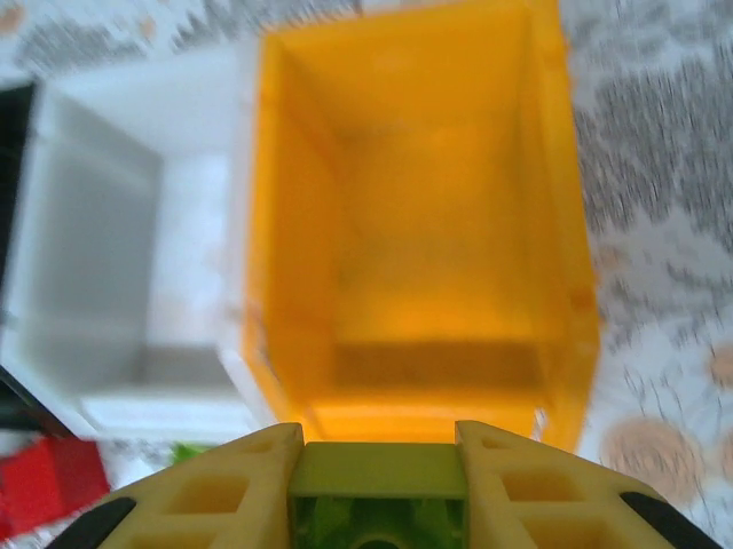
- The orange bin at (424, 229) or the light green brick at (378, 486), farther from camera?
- The orange bin
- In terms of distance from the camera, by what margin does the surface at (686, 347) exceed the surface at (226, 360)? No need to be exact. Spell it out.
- Twenty-nine millimetres
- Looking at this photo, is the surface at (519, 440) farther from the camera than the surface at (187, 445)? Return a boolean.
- False
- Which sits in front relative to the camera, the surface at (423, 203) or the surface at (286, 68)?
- The surface at (286, 68)
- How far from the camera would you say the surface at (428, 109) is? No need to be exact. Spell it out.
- Two hundred thirty millimetres
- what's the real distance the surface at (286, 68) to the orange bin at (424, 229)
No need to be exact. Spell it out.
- One hundred two millimetres
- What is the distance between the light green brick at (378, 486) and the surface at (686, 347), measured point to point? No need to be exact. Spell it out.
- One hundred eighty-six millimetres
